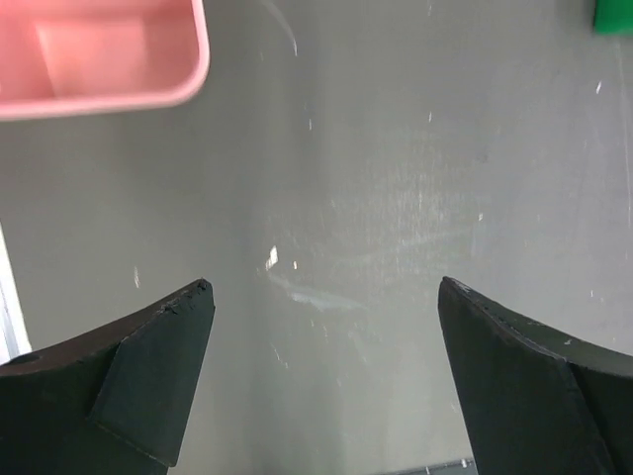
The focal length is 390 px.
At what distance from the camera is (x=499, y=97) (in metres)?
0.338

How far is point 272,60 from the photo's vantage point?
0.976 ft

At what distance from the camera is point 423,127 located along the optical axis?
0.333 m

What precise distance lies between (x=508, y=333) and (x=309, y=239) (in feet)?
0.843

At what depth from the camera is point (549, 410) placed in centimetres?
7.4

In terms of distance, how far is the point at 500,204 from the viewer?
1.199ft

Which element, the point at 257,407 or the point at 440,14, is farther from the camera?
the point at 257,407

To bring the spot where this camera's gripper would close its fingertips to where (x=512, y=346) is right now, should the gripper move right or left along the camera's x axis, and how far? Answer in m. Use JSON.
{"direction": "right", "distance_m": 0.043}

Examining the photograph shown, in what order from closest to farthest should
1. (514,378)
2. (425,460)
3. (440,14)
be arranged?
(514,378) < (440,14) < (425,460)

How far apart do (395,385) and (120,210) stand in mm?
308

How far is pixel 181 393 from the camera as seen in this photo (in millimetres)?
117

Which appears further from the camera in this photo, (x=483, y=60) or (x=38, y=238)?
(x=483, y=60)

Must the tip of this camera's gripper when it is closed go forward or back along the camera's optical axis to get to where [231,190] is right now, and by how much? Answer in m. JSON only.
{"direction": "forward", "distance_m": 0.168}

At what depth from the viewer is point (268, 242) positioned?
33.5cm

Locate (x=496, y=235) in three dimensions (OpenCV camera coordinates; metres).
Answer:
(0.169, -0.003, 0.373)

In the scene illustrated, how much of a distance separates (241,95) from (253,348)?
8.72 inches

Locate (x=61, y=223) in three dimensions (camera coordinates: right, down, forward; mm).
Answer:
(-204, -12, 301)

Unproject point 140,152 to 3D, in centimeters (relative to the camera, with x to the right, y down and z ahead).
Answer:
(-14.0, -6.6, 29.8)

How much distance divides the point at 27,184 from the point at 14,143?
0.099ft

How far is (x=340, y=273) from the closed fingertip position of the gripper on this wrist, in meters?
0.206

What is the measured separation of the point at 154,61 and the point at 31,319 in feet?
0.761

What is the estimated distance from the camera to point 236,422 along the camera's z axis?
1.231ft

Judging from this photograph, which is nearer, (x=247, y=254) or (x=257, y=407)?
(x=247, y=254)

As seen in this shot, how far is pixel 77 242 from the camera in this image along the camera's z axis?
1.006 feet

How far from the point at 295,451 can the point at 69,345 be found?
37.0 cm

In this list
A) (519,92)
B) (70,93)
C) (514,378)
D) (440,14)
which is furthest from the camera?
(519,92)

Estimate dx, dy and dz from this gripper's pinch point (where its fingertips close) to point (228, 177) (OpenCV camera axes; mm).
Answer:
(-76, -68, 165)
